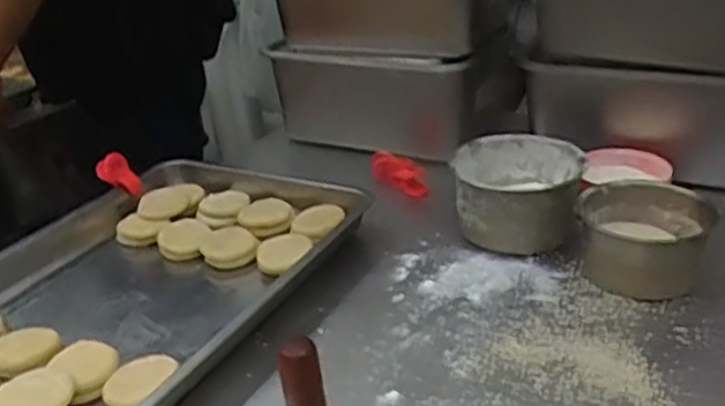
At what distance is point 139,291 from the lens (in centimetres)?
81.5

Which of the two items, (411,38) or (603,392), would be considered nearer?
(603,392)

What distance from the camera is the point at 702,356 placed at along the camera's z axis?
0.660 metres

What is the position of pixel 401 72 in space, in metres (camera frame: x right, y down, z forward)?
(0.053, -0.180, 1.000)

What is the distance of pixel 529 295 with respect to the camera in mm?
757

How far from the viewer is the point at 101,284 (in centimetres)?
82.9

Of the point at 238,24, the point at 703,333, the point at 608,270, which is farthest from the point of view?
the point at 238,24

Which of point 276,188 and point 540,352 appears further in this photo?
point 276,188

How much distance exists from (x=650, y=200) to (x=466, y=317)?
262 millimetres

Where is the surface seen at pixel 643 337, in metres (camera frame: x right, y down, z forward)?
(0.265, 0.127, 0.684)

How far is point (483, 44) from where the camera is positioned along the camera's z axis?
3.593 ft

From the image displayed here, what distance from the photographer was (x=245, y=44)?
2008 millimetres

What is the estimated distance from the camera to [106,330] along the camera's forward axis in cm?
74.1

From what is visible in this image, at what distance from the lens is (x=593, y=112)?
1.064 meters

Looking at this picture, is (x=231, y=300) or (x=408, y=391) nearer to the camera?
(x=408, y=391)

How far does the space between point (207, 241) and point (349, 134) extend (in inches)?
13.13

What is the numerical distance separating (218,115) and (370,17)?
1165mm

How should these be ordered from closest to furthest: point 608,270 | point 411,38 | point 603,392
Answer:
point 603,392
point 608,270
point 411,38

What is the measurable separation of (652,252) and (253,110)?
158.8cm

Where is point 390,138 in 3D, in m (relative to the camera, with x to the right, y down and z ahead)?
(0.041, -0.093, 1.058)

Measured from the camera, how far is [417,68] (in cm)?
100.0

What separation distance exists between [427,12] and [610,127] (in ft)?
1.088

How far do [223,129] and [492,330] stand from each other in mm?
1695
